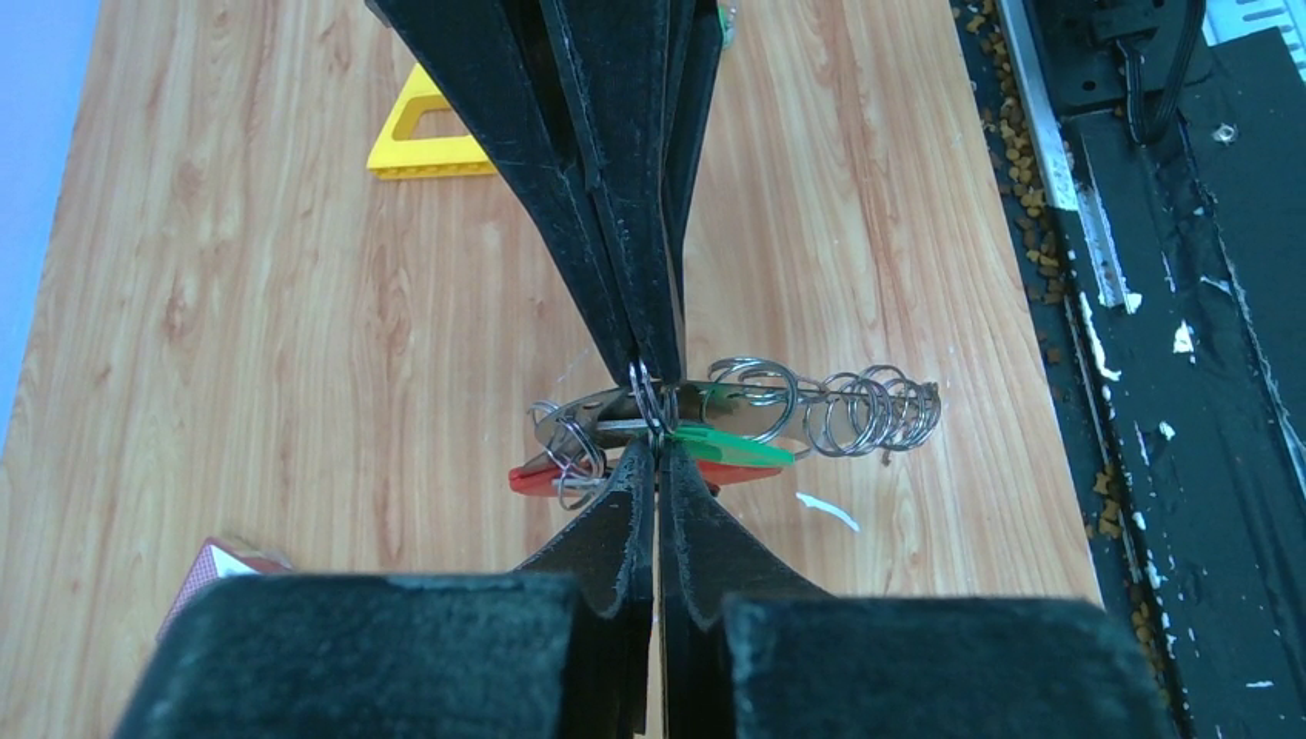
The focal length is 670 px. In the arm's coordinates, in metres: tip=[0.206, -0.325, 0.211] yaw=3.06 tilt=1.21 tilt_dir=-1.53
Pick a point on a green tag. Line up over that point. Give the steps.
Green tag: at (713, 445)
Spot straight below the gripper: (785, 526)
Gap right in the picture ≈ 0.012 m (as if seen from straight overhead; perspective puts the point's pixel left of the landing spot)
Gap up in the picture ≈ 0.003 m
Picture right, in the arm's axes = (cos(yaw), sin(yaw)) = (cos(3.06), sin(3.06)) = (-0.997, 0.082)
Picture up, in the arm's axes = (-sin(yaw), cos(yaw)) = (-0.082, -0.997)
Move = gap right × picture right + gap up × picture up = 0.012 × (-0.997, 0.082) + 0.003 × (-0.082, -0.997) = (-0.012, -0.002) m
Target = tip + move = (0.206, -0.325) + (-0.012, -0.002) = (0.194, -0.327) m
Distance to move = √((-0.012)² + (-0.002)²) = 0.012 m
Lined up before moving (within 0.02 m)? 0.012 < 0.02, so yes
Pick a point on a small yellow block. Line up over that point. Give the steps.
Small yellow block: at (405, 157)
Spot straight below the gripper: (785, 526)
Gap right in the picture ≈ -0.238 m
Gap up in the picture ≈ 0.243 m
Picture right, in the arm's axes = (cos(yaw), sin(yaw)) = (cos(3.06), sin(3.06)) = (-0.997, 0.082)
Picture up, in the arm's axes = (-sin(yaw), cos(yaw)) = (-0.082, -0.997)
Move = gap right × picture right + gap up × picture up = -0.238 × (-0.997, 0.082) + 0.243 × (-0.082, -0.997) = (0.217, -0.262) m
Target = tip + move = (0.206, -0.325) + (0.217, -0.262) = (0.423, -0.587) m
Distance to move = √(0.217² + (-0.262)²) = 0.340 m
Lined up before moving (within 0.02 m)? 0.340 ≥ 0.02, so no
